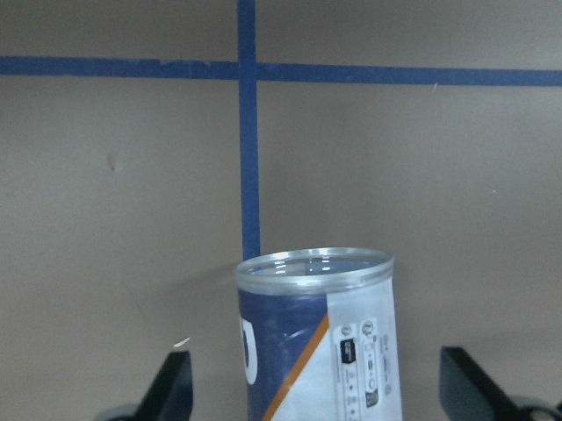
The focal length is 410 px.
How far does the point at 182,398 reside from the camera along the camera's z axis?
0.133m

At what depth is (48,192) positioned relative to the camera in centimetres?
20.6

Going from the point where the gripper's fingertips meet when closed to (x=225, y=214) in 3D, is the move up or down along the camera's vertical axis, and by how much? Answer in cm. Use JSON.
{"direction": "up", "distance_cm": 5.6}

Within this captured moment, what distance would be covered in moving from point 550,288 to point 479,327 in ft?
0.174

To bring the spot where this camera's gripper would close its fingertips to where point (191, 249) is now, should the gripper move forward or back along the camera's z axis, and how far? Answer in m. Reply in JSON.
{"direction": "forward", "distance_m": 0.058}

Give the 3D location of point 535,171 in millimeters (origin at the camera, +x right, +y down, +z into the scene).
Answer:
(156, -25, 250)

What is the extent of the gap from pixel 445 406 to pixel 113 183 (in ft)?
0.589

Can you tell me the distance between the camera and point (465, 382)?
0.124m

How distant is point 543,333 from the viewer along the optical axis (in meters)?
0.256

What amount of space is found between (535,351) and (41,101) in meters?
0.319

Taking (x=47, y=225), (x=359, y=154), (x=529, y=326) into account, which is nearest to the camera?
(x=47, y=225)

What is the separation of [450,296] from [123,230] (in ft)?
0.627

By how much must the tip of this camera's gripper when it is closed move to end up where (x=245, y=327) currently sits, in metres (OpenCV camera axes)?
(-0.028, -0.009, 0.011)

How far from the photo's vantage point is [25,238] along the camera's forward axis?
205 mm

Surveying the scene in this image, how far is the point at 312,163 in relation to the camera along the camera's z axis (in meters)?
0.227

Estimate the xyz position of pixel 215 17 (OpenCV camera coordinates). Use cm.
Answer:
(-3.5, -10.3, 21.5)

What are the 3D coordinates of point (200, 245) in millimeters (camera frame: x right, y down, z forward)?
(-44, 18, 219)

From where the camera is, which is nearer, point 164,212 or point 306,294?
point 306,294

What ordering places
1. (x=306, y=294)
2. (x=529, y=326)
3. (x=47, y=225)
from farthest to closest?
(x=529, y=326) → (x=47, y=225) → (x=306, y=294)

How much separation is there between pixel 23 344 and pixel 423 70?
26.3cm

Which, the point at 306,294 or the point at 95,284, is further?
the point at 95,284

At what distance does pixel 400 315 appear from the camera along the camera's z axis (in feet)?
0.787

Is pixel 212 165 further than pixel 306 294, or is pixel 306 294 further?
pixel 212 165

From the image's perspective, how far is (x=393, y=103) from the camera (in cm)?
23.4

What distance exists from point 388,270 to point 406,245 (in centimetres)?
5.9

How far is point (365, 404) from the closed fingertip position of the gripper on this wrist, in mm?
29

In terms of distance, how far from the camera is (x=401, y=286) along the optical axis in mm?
239
